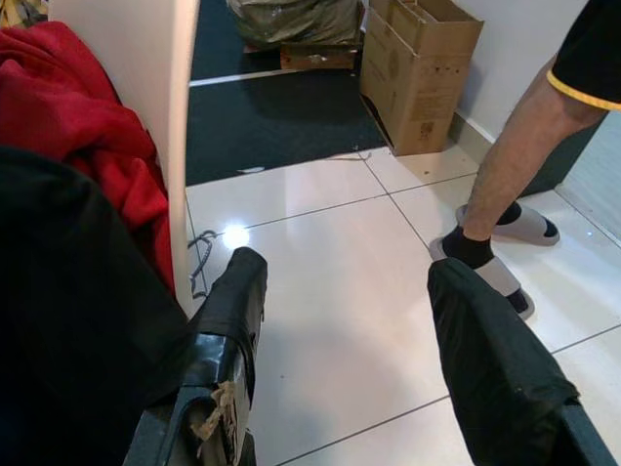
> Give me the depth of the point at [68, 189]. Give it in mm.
Around 185 millimetres
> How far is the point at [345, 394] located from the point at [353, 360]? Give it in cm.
Around 7.5 centimetres
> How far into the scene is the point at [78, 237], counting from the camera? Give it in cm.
Around 18.5 centimetres
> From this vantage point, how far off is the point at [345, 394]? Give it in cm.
Around 82.9 centimetres
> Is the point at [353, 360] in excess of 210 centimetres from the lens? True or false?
False
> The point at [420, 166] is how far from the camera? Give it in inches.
Around 52.9 inches
